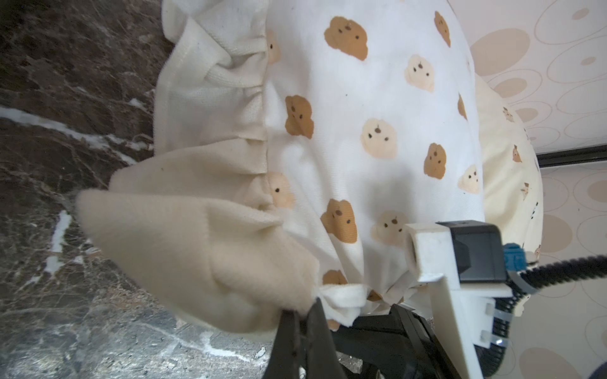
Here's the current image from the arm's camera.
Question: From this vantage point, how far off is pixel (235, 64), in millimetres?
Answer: 160 millimetres.

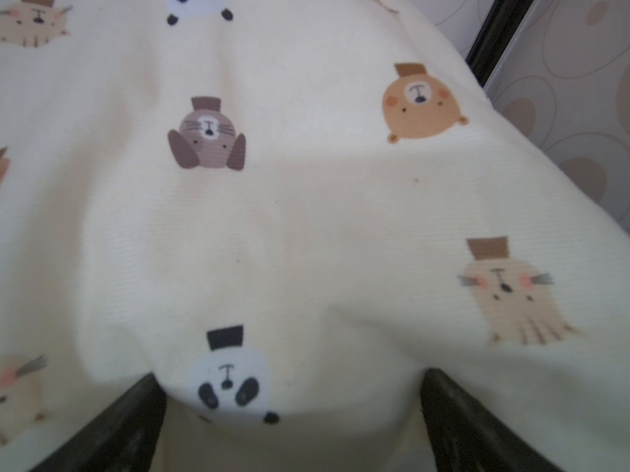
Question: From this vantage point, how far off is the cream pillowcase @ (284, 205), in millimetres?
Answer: 95 millimetres.

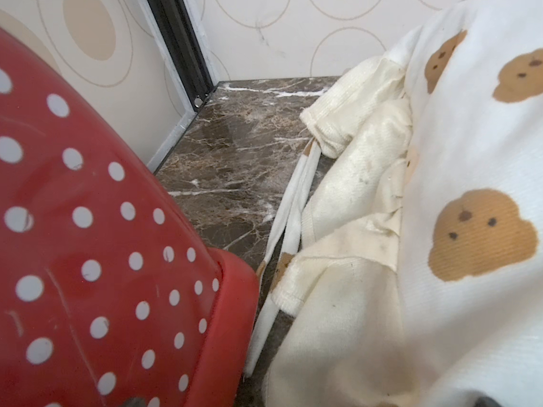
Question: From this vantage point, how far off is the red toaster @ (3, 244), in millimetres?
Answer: 88 millimetres.

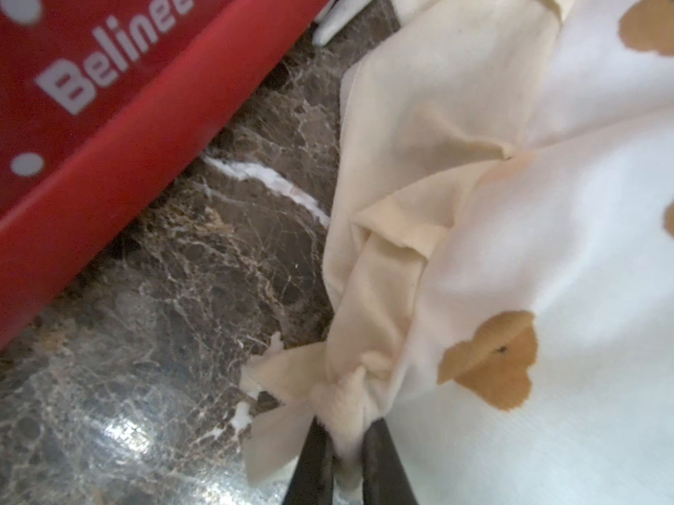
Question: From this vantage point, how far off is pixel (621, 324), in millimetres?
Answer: 76 millimetres.

